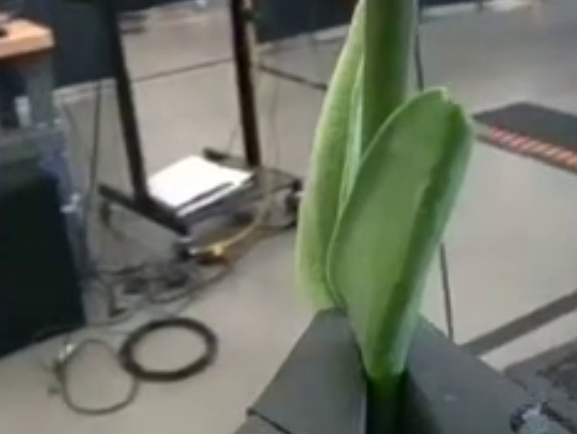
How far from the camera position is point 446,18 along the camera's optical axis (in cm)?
578.9

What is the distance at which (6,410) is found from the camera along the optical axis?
206.1 cm

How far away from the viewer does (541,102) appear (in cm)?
393.7

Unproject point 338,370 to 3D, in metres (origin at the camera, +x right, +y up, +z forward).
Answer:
(0.005, -0.016, 0.084)

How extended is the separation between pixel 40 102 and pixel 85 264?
0.503 m

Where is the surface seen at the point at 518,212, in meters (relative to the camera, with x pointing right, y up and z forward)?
(0.833, 0.018, 2.894)

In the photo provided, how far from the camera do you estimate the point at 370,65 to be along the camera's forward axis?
0.099 metres

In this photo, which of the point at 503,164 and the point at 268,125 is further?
the point at 268,125

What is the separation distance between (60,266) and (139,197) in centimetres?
62.7

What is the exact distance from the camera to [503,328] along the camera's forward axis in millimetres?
2211

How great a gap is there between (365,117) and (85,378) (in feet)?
7.140

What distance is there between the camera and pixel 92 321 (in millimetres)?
2427

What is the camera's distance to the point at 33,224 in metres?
2.207

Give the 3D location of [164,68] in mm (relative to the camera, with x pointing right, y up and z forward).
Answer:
(-725, 872, 4727)

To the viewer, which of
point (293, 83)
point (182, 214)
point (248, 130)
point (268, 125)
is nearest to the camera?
point (182, 214)

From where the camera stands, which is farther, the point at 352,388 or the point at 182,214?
the point at 182,214

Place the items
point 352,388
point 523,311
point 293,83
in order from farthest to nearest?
point 293,83, point 523,311, point 352,388

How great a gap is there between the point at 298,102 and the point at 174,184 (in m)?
1.387

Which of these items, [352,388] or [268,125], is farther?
[268,125]

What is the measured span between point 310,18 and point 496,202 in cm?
282.8

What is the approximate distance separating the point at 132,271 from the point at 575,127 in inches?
82.60

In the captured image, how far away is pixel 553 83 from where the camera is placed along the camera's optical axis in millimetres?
4213

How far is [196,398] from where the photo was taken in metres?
2.036
